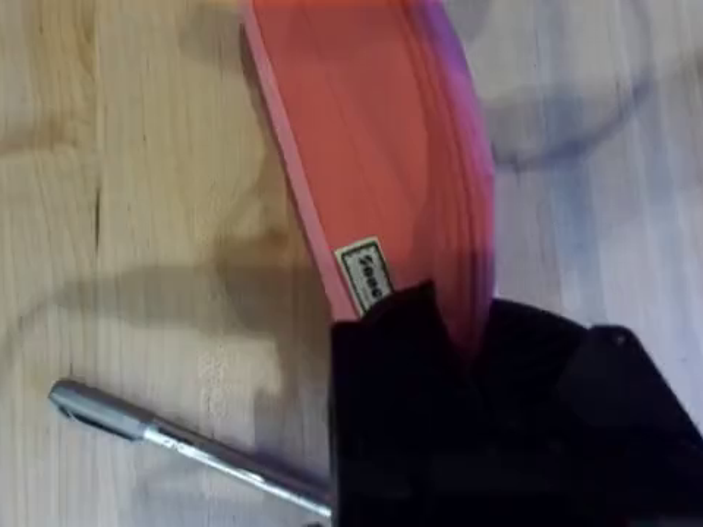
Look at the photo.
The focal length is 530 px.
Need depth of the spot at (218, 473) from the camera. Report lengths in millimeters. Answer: 239 millimeters
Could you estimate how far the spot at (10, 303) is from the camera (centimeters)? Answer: 23.6 centimeters
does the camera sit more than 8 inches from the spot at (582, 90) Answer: Yes
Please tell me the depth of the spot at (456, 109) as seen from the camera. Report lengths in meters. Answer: 0.189 meters
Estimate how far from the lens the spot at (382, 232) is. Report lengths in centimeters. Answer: 21.3 centimeters
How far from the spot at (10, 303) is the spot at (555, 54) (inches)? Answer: 12.0 inches
